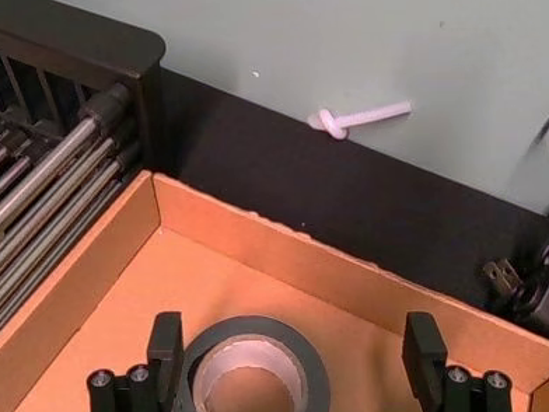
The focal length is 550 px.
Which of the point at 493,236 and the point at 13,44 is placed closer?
the point at 13,44

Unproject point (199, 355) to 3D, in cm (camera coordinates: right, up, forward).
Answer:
(-3.0, -5.9, 22.3)

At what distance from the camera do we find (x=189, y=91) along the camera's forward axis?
0.365 m

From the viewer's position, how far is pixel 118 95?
237 mm

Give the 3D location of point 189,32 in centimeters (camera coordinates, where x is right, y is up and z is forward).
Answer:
(-5.5, 11.1, 34.7)

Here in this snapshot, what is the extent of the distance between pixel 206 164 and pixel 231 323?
4.75 inches

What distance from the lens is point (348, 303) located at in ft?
0.856

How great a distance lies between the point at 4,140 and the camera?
12.20 inches

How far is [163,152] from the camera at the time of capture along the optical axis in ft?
0.936

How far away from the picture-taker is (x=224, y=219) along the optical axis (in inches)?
10.29

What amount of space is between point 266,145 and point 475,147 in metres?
0.121

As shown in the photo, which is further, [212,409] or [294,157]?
[294,157]

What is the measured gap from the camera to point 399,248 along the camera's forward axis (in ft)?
0.956

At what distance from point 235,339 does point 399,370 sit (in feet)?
0.251

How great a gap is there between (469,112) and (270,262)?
132mm

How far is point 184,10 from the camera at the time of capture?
0.336 meters

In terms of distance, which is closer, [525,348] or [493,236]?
[525,348]

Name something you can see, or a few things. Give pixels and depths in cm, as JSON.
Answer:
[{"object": "silver tape", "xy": [244, 330], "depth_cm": 23.0}]
